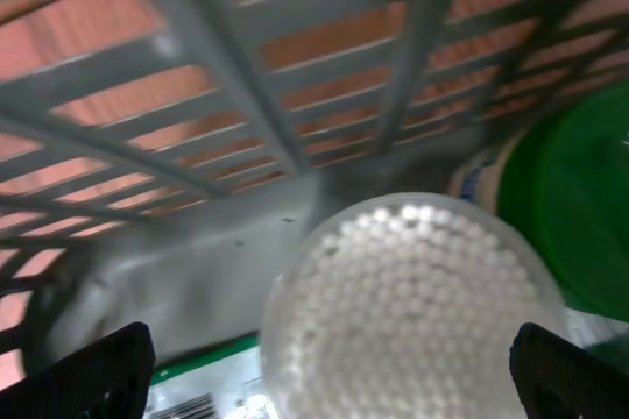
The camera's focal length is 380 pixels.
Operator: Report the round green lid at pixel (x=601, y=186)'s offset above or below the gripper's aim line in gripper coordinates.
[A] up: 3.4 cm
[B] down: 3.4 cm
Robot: A
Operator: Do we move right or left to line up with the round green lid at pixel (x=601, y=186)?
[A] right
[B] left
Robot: A
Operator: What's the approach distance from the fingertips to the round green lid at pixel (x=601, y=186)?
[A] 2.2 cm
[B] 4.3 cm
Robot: A
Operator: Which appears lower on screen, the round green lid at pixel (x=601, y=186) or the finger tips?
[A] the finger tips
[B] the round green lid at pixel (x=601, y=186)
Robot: A
